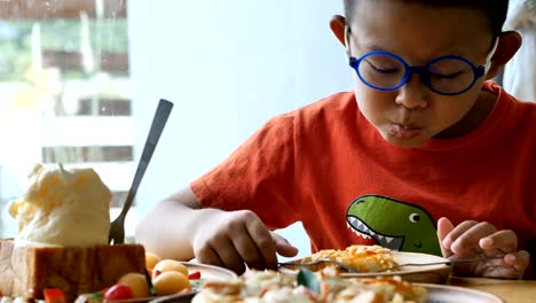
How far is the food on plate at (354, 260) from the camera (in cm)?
96.6
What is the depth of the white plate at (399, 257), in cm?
93.8
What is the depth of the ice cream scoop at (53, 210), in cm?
89.7
